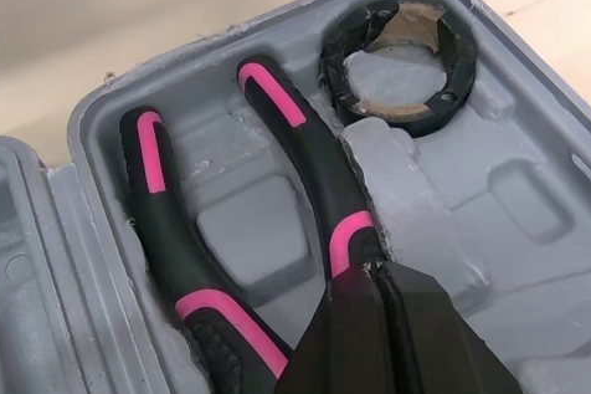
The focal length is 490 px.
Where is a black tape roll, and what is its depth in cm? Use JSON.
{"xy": [380, 24], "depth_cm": 14.6}
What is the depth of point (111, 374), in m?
0.107
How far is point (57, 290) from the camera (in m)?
0.112
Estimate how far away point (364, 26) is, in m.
0.145
